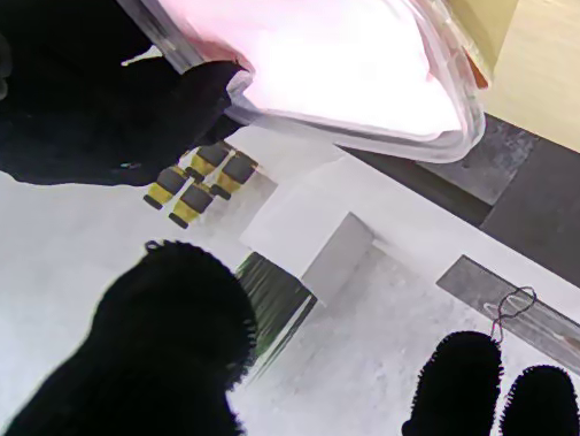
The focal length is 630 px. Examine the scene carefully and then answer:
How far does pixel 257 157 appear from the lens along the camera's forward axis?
2.110ft

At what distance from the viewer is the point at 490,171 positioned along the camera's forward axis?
1.710ft

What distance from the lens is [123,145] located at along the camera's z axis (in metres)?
0.318

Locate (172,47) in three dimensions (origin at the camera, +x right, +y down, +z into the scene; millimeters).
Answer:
(-54, -84, 351)

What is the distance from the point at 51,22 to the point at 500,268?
0.349 m

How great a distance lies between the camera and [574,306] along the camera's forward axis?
459 mm

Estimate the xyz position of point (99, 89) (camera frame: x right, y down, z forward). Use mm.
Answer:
(-81, -56, 322)

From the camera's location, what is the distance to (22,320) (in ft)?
2.802

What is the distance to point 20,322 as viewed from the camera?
0.855 meters

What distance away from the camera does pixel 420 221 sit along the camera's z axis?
0.552 metres

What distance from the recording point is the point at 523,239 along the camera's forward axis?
0.491 metres

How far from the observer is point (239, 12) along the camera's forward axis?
0.302 m

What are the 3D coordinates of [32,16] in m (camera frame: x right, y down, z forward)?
(-0.111, -0.089, 0.337)
